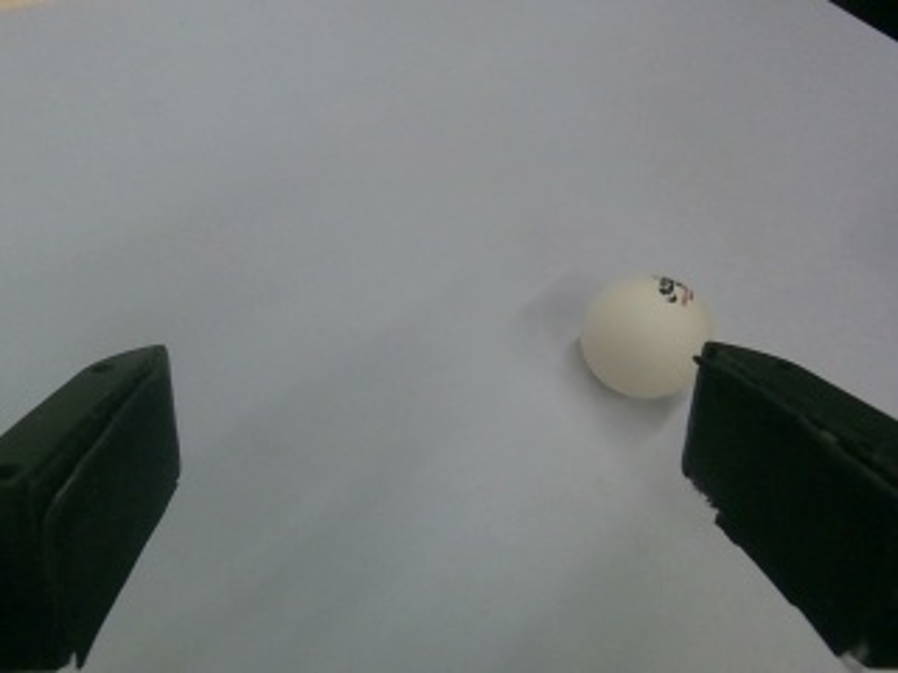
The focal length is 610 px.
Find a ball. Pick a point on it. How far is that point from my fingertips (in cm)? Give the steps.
Where the fingertips would meet: at (426, 371), depth ≈ 11.2 cm
Ball: at (649, 337), depth ≈ 18.0 cm
Forward = object depth − fingertip depth = 18.0 − 11.2 = 6.8 cm
Right of the fingertips ≈ 7.3 cm
Down from the fingertips ≈ -0.6 cm
Straight-line distance = √(forward² + right² + down²) = √(6.8² + 7.3² + (-0.6)²) = 10.0 cm
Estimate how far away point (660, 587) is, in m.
0.173
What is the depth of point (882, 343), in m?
0.242
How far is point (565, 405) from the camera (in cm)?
20.1
